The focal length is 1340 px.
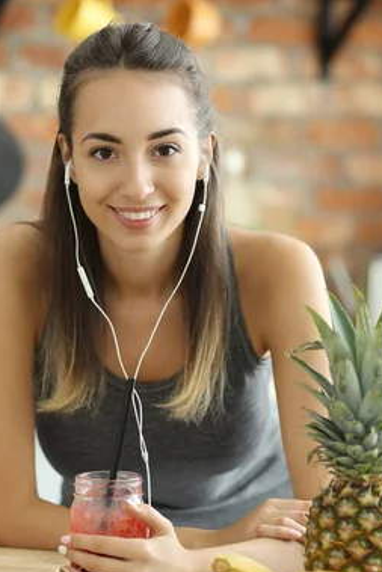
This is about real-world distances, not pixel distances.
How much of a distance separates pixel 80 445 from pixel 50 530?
243 mm

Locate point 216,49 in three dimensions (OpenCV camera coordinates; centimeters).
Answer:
(7, -64, 362)

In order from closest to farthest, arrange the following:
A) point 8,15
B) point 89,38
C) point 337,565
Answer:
point 337,565
point 89,38
point 8,15

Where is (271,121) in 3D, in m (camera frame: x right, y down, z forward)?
(0.22, -0.46, 3.72)

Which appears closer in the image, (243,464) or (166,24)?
(243,464)

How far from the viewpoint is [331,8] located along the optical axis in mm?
3721

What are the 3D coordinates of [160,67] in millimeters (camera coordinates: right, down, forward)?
(-41, -297, 1818)

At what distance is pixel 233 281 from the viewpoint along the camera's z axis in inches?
78.9

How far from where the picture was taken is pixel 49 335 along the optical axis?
194 cm

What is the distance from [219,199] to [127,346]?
0.26 metres

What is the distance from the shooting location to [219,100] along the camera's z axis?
11.9 feet

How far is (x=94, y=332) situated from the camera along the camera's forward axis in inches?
78.0

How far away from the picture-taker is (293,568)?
155 centimetres

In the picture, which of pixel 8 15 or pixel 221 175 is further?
pixel 8 15

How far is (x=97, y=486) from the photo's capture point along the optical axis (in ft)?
4.62

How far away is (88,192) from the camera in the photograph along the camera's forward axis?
5.88 feet

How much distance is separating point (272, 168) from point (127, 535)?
2.38m

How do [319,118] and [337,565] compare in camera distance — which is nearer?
[337,565]

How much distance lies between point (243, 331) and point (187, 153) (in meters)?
0.33

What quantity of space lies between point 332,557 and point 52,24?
2345 millimetres

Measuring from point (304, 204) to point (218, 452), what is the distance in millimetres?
1847

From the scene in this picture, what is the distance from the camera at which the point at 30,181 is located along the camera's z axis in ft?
11.1

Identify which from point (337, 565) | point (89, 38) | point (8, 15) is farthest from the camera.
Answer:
point (8, 15)
